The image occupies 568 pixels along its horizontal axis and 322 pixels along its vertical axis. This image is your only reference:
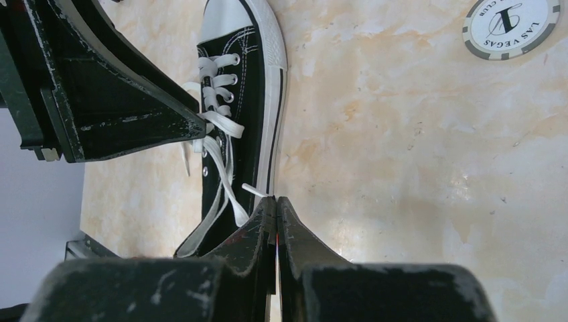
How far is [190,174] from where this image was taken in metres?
0.336

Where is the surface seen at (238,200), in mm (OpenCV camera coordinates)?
(-36, 30, 229)

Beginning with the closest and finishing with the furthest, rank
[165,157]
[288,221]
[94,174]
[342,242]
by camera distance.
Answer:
[288,221] < [342,242] < [165,157] < [94,174]

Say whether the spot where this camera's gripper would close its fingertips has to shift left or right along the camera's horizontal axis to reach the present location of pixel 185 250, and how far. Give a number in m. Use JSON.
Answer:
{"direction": "left", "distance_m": 0.068}

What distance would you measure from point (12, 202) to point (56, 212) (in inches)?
2.92

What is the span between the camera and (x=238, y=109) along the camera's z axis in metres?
0.249

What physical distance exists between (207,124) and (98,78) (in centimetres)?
8.8

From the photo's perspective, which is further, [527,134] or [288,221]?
[527,134]

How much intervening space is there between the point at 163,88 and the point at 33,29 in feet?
0.281

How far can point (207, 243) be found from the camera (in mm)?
216

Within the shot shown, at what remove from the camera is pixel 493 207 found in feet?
0.495

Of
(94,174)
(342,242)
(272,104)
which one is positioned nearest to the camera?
(342,242)

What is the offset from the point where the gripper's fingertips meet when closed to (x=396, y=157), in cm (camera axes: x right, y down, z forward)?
(7.6, -2.4, 3.6)

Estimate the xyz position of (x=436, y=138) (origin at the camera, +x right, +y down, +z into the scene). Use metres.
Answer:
(0.090, -0.014, 0.171)

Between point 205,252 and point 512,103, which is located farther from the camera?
point 205,252

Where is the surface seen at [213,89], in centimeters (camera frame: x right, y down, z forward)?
(-5.8, -6.0, 23.6)

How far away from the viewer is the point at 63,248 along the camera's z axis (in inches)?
24.37

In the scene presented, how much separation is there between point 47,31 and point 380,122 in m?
0.188

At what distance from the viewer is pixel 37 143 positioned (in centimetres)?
15.8

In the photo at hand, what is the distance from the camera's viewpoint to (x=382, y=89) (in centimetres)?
19.4

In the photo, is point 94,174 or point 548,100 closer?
point 548,100

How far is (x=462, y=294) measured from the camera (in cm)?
3.1

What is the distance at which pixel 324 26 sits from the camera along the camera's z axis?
0.228 meters

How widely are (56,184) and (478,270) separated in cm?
73.2

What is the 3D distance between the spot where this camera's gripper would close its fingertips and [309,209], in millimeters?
82

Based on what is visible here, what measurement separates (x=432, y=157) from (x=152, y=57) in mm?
403

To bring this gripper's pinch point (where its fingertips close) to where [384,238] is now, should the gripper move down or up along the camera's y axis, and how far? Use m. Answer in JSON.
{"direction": "down", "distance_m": 0.028}
